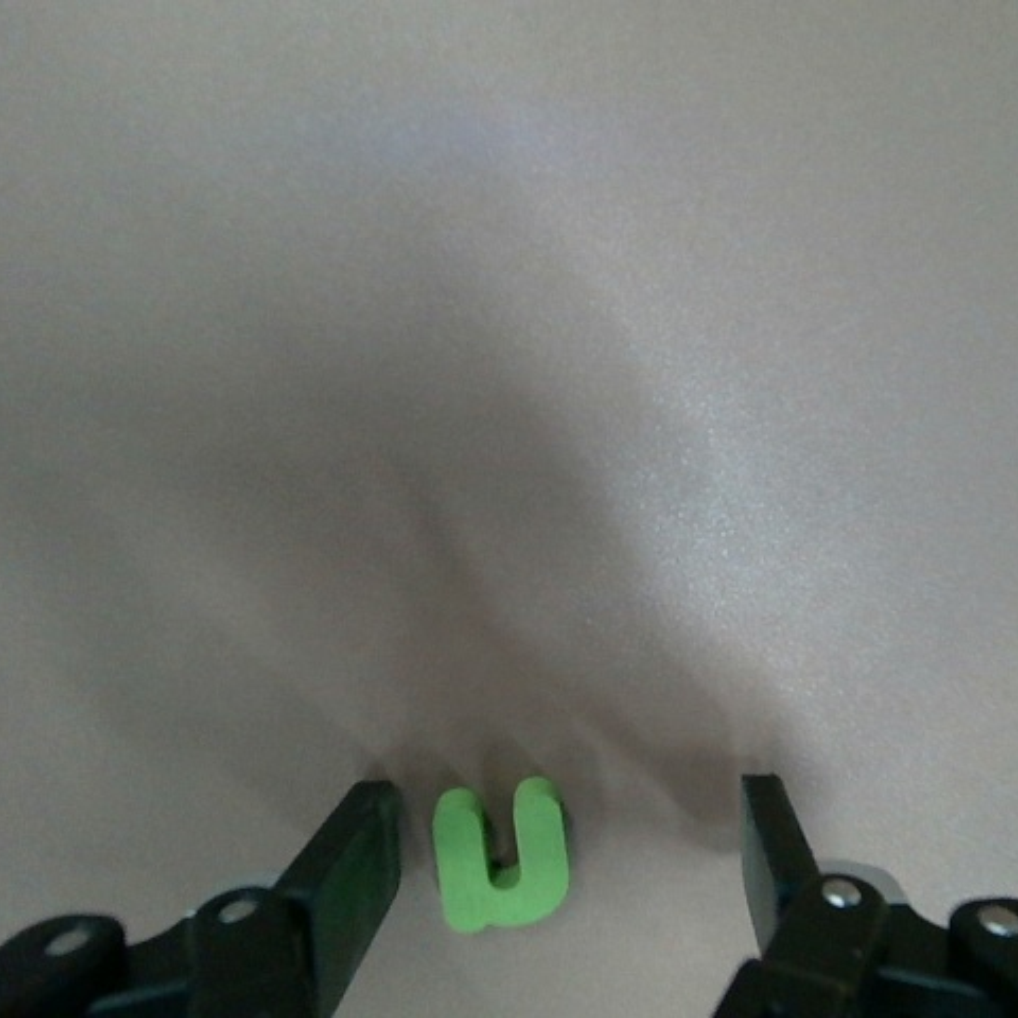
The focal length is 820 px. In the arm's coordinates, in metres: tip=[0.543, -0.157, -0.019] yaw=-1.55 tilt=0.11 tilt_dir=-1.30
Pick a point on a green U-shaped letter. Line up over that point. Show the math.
Green U-shaped letter: pixel (484, 896)
Where the gripper would land: (569, 811)
Error right in the image ≈ -0.016 m
Error up in the image ≈ -0.007 m
Image right, in the arm's axes = (cos(yaw), sin(yaw)) = (cos(-1.55), sin(-1.55)) = (0.021, -1.000)
Image up, in the arm's axes = (-sin(yaw), cos(yaw)) = (1.000, 0.021)
Move = error right × image right + error up × image up = -0.016 × (0.021, -1.000) + (-0.007) × (1.000, 0.021) = (-0.007, 0.016) m
Target = tip + move = (0.543, -0.157) + (-0.007, 0.016) = (0.536, -0.141) m
Distance to move = √((-0.007)² + 0.016²) = 0.017 m
Lined up to begin with (within 0.02 m)? 0.017 < 0.02, so yes
